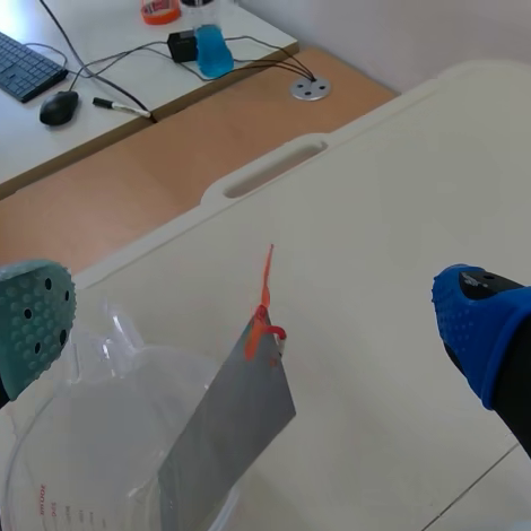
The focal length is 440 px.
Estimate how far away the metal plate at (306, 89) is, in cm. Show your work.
Physical size ≈ 7.3 cm
Edges: (290, 88), (330, 88)
Apparent size = 330 − 290 = 40 px
Depth = focal length × physical size ÷ apparent size = 440 × 7.3 ÷ 40 = 80.3 cm
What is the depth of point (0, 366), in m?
0.089
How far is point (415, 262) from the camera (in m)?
0.309
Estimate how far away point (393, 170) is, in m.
0.362
